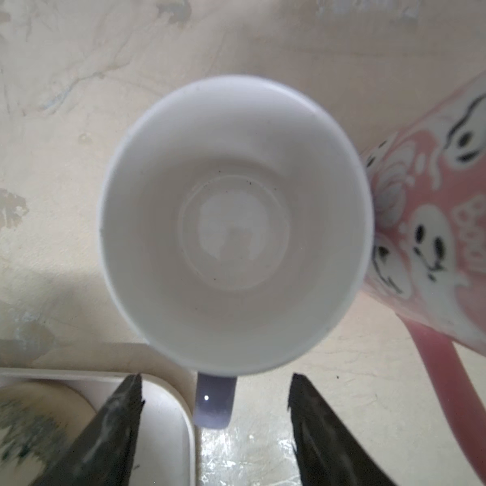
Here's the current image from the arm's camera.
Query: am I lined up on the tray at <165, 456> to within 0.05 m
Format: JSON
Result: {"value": false}
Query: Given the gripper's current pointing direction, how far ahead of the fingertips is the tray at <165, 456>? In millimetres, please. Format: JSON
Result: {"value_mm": 36}
